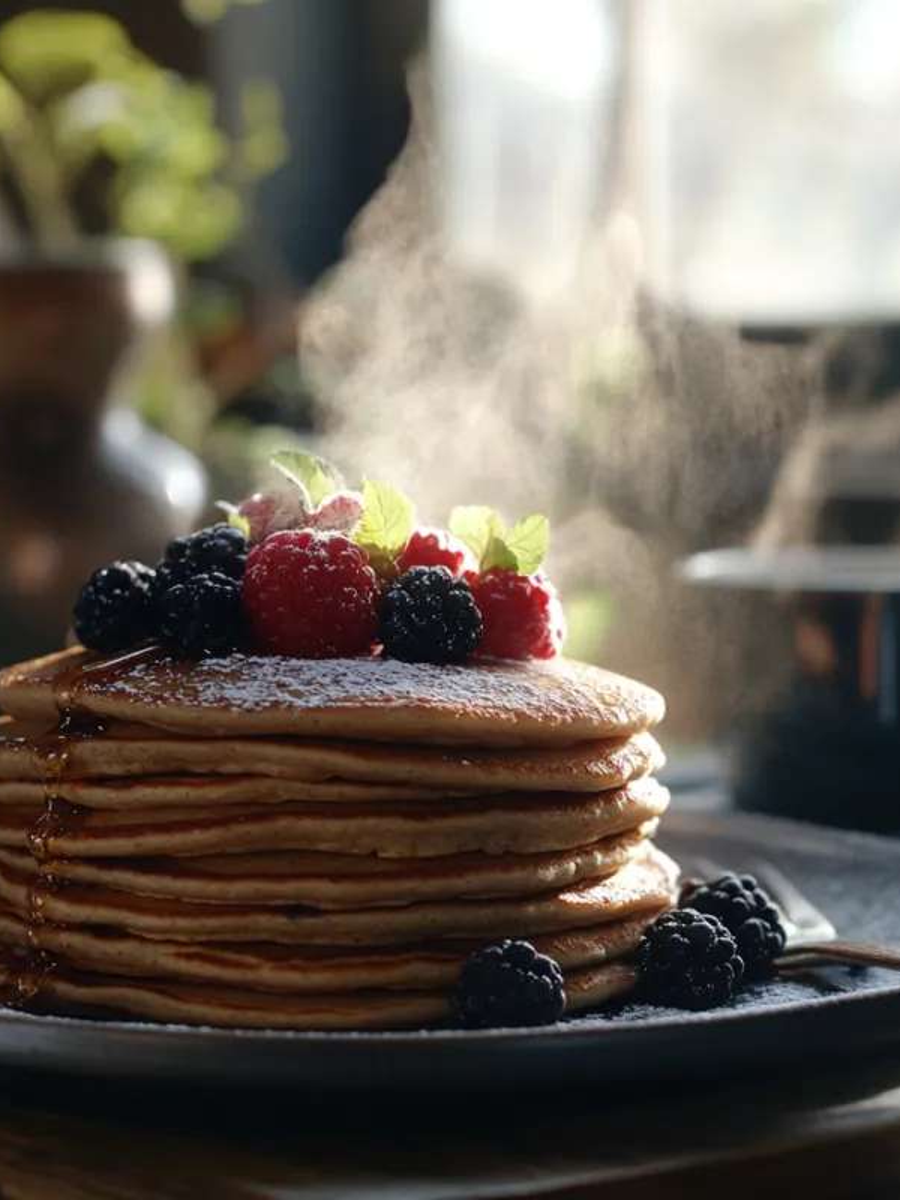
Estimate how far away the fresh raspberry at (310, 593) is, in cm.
82.3
